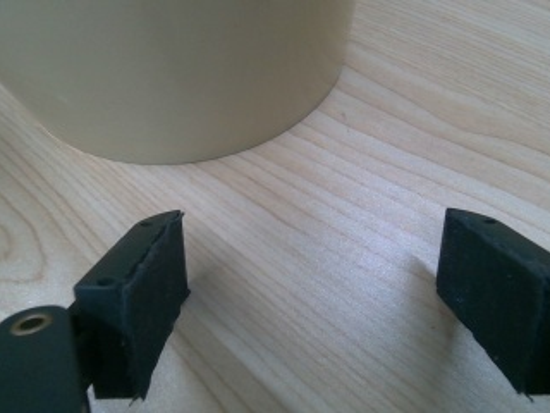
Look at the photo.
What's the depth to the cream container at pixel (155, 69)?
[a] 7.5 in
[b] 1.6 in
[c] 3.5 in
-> c
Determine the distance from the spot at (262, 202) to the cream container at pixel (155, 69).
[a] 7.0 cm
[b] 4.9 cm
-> b
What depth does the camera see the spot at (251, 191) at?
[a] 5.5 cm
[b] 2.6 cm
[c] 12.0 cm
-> c
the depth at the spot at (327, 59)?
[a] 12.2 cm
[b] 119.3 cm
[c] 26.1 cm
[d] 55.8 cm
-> a
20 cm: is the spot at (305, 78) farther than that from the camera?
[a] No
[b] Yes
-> a
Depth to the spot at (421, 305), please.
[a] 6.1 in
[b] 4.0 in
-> b
